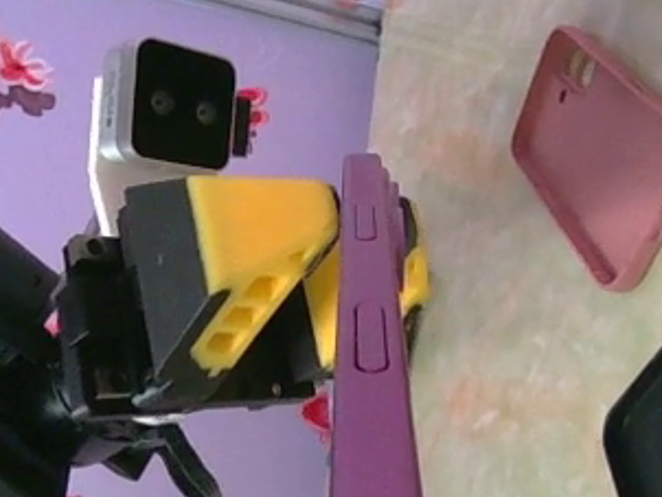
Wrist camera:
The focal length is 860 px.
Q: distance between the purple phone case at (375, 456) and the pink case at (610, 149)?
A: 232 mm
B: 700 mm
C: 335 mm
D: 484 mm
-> C: 335 mm
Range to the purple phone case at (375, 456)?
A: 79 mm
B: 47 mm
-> A: 79 mm
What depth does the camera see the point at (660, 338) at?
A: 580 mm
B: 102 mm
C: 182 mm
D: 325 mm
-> D: 325 mm
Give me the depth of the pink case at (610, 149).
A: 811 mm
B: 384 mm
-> B: 384 mm
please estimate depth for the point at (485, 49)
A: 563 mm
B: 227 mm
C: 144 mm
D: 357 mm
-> A: 563 mm
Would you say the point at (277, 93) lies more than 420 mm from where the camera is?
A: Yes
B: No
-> A: Yes
